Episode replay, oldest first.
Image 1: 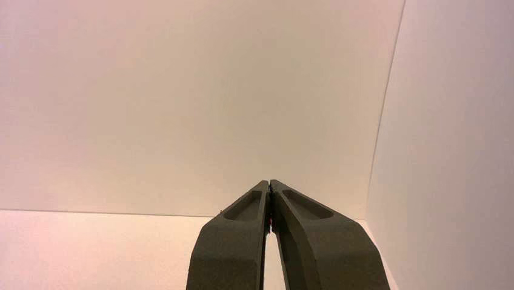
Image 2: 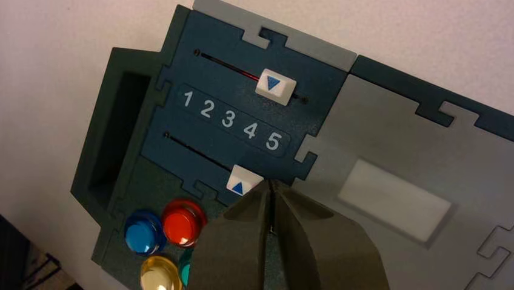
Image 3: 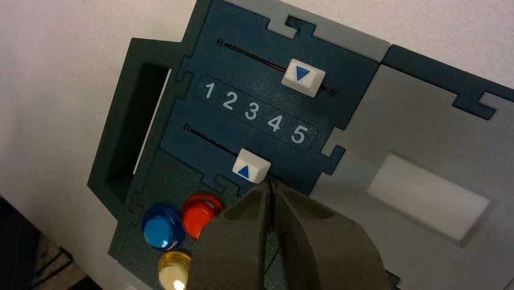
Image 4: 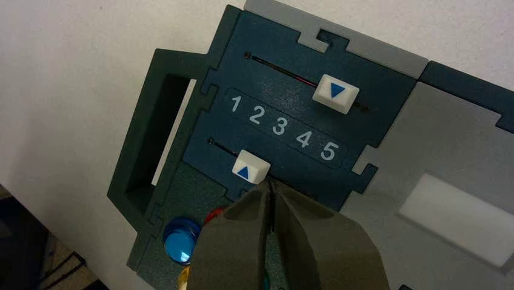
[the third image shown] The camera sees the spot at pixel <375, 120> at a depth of 0.132 metres.
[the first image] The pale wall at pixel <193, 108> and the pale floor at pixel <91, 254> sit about 0.357 metres from each other.
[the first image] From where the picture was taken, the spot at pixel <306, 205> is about 0.102 metres away.
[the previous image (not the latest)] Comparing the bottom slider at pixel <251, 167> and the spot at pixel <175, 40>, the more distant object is the spot at pixel <175, 40>.
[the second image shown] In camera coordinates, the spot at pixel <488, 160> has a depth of 0.121 metres.
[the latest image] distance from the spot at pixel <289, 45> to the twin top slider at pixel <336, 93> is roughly 0.041 metres
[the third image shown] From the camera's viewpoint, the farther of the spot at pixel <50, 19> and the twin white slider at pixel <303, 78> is the spot at pixel <50, 19>.
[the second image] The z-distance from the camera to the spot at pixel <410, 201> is 0.133 metres.
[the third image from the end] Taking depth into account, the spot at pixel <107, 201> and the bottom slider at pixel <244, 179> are 0.117 metres apart.
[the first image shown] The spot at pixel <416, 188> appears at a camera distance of 0.386 metres.
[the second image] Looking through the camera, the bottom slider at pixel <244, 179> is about 0.151 metres away.
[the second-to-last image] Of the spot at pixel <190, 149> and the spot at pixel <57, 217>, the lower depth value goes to the spot at pixel <190, 149>.
